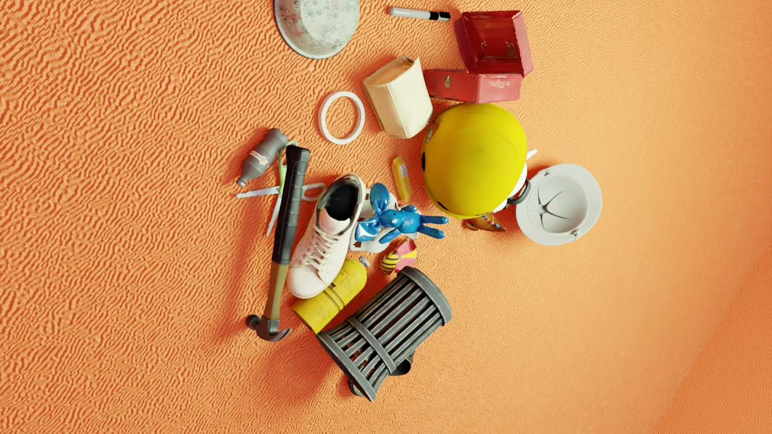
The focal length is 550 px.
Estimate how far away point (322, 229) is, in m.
0.917
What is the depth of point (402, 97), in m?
0.970
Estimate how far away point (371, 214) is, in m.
1.042
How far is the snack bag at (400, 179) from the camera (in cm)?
109.8
